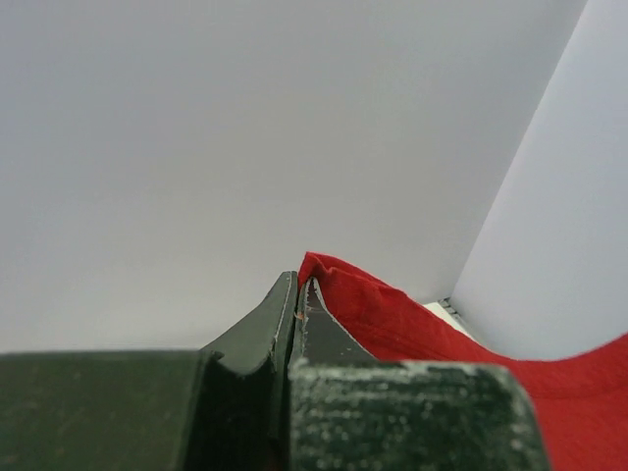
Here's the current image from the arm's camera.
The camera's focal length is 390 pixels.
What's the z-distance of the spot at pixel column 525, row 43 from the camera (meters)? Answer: 0.756 meters.
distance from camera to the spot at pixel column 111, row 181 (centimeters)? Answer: That's 59.1 centimeters.
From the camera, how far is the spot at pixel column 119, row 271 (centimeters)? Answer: Somewhere near 69.2 centimeters.
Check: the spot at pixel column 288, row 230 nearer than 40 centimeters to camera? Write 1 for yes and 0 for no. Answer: 0
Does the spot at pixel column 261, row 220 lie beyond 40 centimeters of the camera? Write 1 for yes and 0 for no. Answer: 1
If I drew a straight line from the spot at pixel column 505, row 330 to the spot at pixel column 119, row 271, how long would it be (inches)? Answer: They're about 37.6 inches apart.
